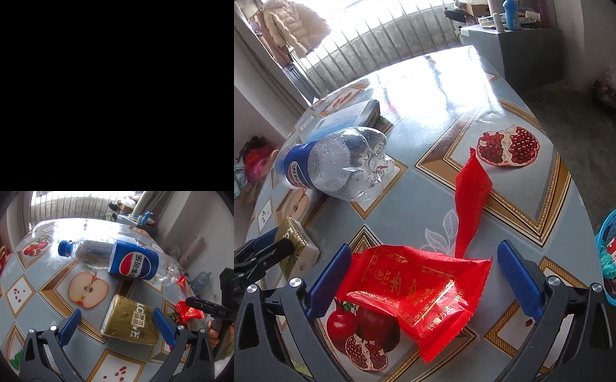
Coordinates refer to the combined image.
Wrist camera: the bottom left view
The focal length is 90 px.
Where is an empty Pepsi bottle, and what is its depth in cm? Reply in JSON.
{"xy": [117, 261], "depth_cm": 13.1}
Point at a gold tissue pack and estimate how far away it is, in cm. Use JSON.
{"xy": [131, 322], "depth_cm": 10.0}
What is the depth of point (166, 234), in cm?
109.1
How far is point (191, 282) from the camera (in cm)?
115.7
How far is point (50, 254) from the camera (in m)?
0.161
